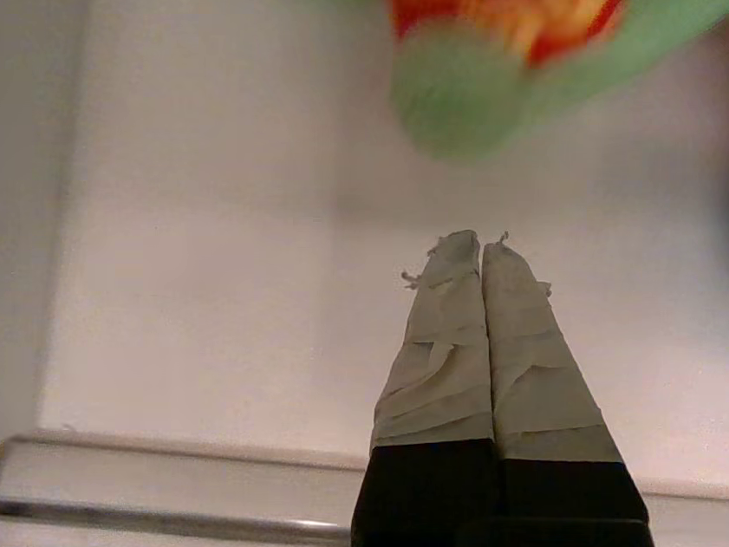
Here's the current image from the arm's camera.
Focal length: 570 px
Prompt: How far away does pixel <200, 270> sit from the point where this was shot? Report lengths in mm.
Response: 226 millimeters.

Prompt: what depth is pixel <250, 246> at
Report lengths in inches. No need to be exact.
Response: 9 inches.

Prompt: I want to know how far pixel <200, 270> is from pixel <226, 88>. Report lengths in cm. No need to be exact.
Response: 7 centimeters.

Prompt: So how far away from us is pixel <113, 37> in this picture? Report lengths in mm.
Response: 218 millimeters.

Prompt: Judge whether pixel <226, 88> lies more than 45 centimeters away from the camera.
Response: No.

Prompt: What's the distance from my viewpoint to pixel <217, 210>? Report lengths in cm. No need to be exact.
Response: 23 centimeters.

